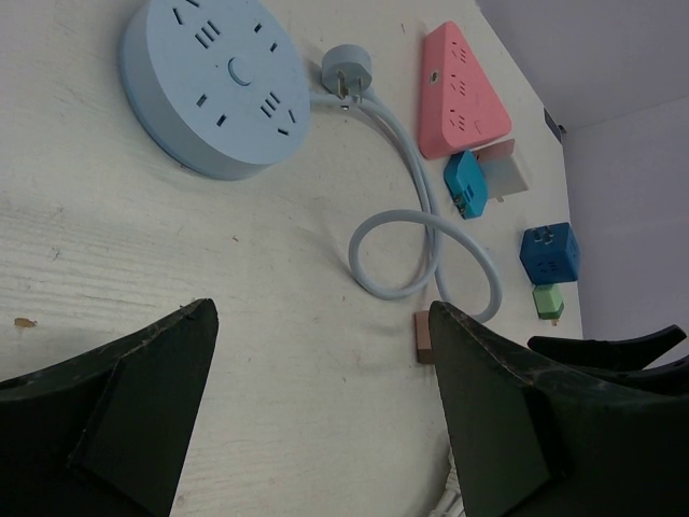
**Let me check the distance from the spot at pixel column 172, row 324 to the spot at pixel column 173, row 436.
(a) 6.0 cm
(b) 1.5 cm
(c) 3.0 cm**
c

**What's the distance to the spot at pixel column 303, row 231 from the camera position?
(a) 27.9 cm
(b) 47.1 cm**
a

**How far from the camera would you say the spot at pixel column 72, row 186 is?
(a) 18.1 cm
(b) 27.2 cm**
a

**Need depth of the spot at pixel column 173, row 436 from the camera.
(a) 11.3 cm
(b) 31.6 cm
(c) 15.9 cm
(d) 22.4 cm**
a

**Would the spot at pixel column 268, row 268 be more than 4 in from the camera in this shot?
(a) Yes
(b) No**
a

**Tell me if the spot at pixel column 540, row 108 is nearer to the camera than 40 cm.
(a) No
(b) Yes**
a

